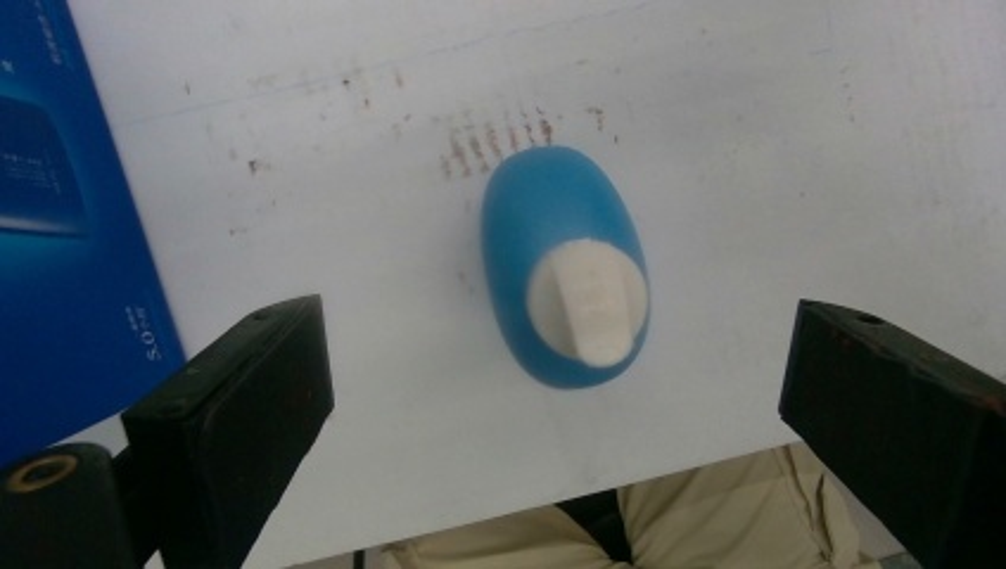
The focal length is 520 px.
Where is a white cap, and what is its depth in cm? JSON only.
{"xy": [565, 269], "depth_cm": 13.7}
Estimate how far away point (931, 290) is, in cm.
34.6
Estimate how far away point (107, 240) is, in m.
0.28
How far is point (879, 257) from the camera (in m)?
0.34
